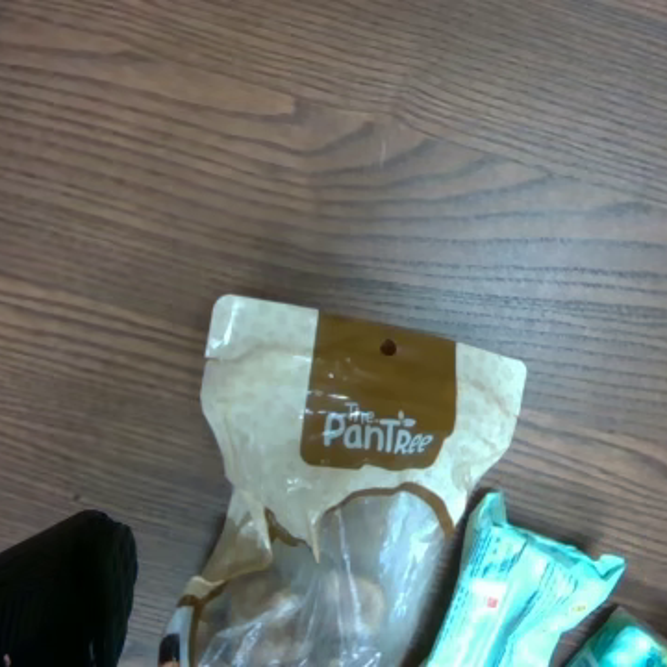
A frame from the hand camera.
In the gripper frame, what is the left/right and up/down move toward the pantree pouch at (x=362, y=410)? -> Shift 2.0 centimeters left and 6.8 centimeters down.
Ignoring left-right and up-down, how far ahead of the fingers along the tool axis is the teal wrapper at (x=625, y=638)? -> 12.7 centimeters along the approach axis.
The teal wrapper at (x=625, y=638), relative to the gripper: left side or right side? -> Hmm, right.
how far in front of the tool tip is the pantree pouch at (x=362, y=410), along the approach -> That'd be 14.3 centimeters.
